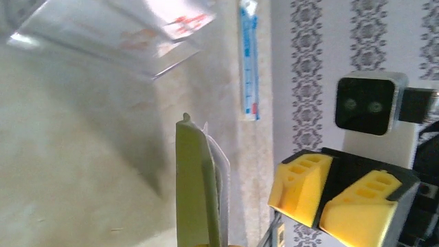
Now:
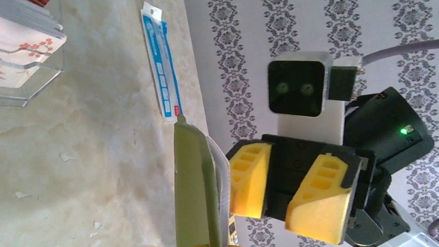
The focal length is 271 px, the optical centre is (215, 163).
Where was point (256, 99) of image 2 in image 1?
[327, 107]
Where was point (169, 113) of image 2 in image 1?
[248, 110]
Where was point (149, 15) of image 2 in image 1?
[245, 7]
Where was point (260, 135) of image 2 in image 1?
[321, 147]
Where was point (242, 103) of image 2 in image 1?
[311, 110]
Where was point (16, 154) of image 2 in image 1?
[139, 129]
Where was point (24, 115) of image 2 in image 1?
[148, 91]
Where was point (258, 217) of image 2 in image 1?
moved
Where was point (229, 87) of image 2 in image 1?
[299, 92]
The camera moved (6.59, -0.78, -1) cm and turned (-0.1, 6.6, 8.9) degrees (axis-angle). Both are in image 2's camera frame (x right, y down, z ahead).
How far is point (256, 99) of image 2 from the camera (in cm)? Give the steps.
Same point in image 1: (327, 107)
Lens distortion: small
Corrected for the turn = (327, 107) rotated by (0.1, -6.6, -8.9) degrees = (283, 95)
Shift in x = 283 - 256 = 27 px
Pixels from centre = 283 - 215 = 68 px
Depth = (focal length · move right - pixels from centre · move ahead) / shift = (271 · 6.59 - 68 · (-1)) / 27 = (1785.89 - (-68)) / 27 = 1853.89 / 27 = 68.7 cm
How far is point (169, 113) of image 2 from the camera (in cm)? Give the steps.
Same point in image 1: (248, 110)
Lens distortion: small
Corrected for the turn = (248, 110) rotated by (0.1, -6.6, -8.9) degrees = (208, 108)
Shift in x = 208 - 169 = 39 px
Pixels from centre = 208 - 215 = -7 px
Depth = (focal length · move right - pixels from centre · move ahead) / shift = (271 · 6.59 - (-7) · (-1)) / 39 = (1785.89 - 7) / 39 = 1778.89 / 39 = 45.6 cm
